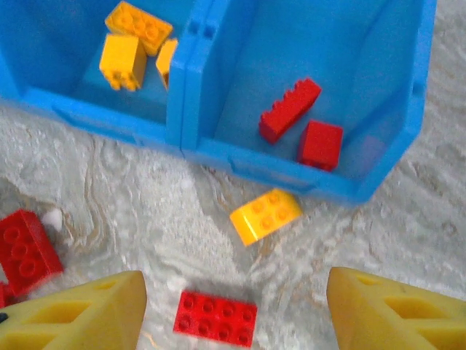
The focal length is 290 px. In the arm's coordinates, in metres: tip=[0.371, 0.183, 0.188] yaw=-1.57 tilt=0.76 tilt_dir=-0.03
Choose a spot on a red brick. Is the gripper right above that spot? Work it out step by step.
Red brick: at (215, 318)
Spot straight below the gripper: (230, 274)
Offset right in the picture: about -0.013 m
Offset up in the picture: about -0.033 m
Picture right, in the arm's axes = (cos(yaw), sin(yaw)) = (cos(-1.57), sin(-1.57)) = (0.001, -1.000)
Picture up, in the arm's axes = (-sin(yaw), cos(yaw)) = (1.000, 0.001)
Move = offset right * picture right + offset up * picture up = -0.013 * (0.001, -1.000) + (-0.033) * (1.000, 0.001) = (-0.033, 0.013) m
New position = tip + move = (0.371, 0.183) + (-0.033, 0.013) = (0.338, 0.196) m
Length of the move = sqrt((-0.033)^2 + 0.013^2) = 0.035 m
Lined up (within 0.02 m)? 0.035 >= 0.02, so no
